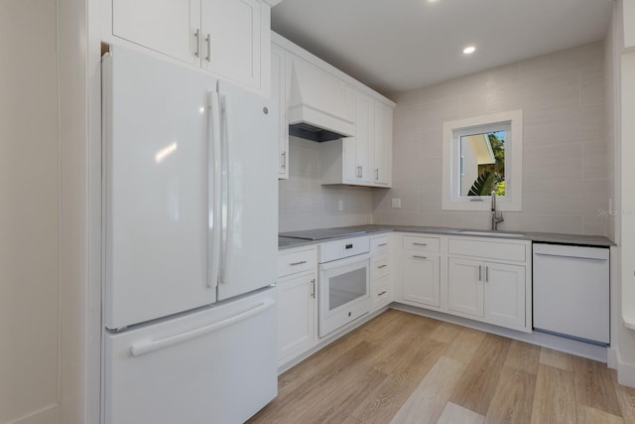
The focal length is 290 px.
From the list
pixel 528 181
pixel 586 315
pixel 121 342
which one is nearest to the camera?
pixel 121 342

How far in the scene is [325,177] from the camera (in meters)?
3.08

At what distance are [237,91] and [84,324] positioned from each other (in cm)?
117

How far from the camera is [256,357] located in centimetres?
156

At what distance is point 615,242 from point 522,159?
113cm

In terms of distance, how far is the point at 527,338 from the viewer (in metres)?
2.46

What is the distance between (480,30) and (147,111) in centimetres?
258

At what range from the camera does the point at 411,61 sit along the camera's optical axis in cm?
291

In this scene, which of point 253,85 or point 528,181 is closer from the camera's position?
point 253,85

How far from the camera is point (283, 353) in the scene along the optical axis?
194cm

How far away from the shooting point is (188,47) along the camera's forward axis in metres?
1.41

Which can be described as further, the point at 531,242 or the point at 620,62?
the point at 531,242

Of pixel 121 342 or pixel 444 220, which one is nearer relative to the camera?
pixel 121 342

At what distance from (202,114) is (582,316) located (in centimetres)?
288

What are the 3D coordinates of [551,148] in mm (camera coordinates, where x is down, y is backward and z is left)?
(-596, -2750, -2192)

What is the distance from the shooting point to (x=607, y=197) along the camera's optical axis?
2.45 metres

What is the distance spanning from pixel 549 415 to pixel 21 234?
286 centimetres

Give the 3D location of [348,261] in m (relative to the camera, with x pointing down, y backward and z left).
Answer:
(0.42, -2.50, -0.27)

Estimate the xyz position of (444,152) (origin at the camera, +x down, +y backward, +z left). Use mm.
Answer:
(-681, -3352, -1458)

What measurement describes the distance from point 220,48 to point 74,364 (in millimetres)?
1615

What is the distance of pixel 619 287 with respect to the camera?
1.92 m

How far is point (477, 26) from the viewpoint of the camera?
2328mm

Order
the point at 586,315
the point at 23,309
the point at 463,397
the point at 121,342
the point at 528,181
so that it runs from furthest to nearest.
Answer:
1. the point at 528,181
2. the point at 586,315
3. the point at 463,397
4. the point at 23,309
5. the point at 121,342
